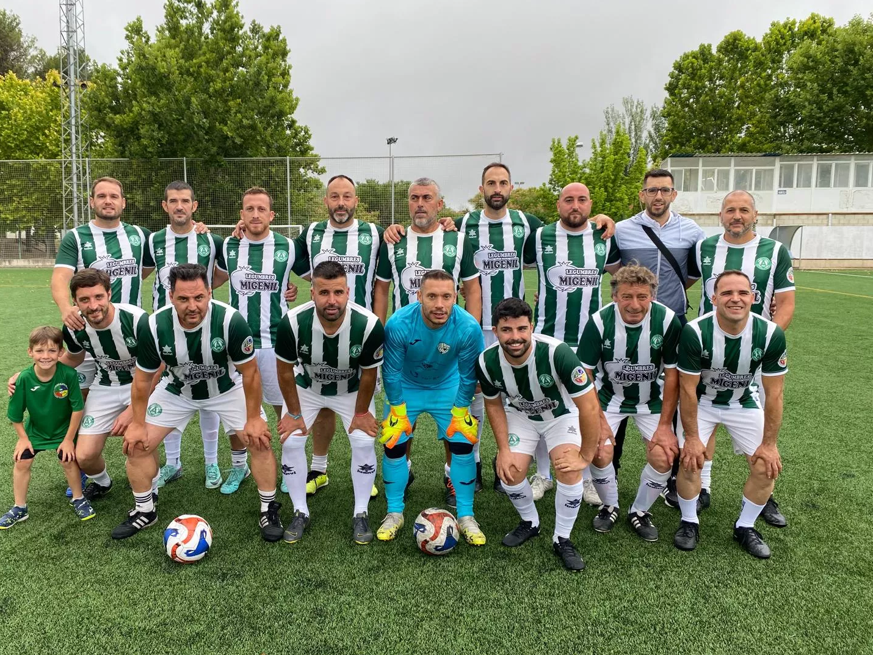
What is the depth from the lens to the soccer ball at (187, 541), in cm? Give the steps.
Edges: (163, 538), (212, 538)
Real span across the line of sight ≈ 26.0 cm
Span in pixels = 212 - 163 = 49 px
Focal length ≈ 550 px
Depth = focal length * real span / span in pixels = 550 * 26.0 / 49 = 291.8 cm
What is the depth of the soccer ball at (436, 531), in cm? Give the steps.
Edges: (436, 507), (436, 555)
Real span across the line of sight ≈ 26.1 cm
Span in pixels = 555 - 507 = 48 px
Depth = focal length * real span / span in pixels = 550 * 26.1 / 48 = 299.1 cm
